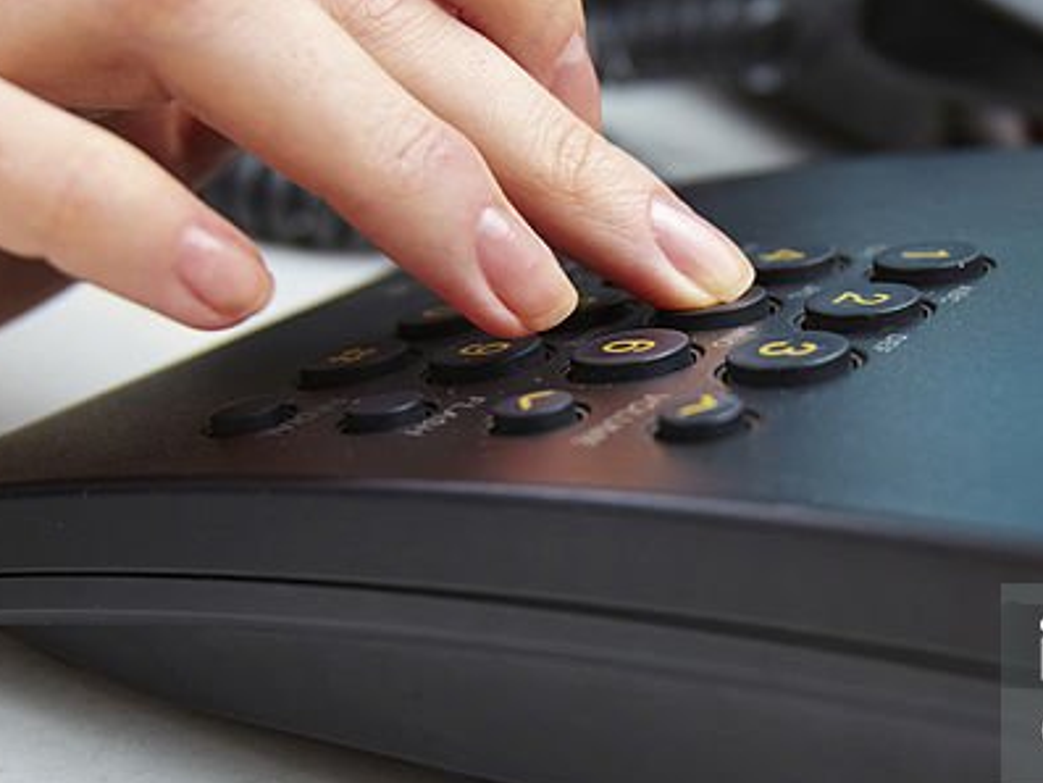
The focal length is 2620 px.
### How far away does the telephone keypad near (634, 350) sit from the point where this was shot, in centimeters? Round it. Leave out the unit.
26

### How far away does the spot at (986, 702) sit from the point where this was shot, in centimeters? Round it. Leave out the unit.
21

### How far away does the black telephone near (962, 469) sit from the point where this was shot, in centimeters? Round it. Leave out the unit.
22

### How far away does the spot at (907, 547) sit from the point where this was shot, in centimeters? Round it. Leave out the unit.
21

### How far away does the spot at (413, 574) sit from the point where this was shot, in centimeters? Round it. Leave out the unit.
24

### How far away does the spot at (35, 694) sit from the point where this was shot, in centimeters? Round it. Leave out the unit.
27

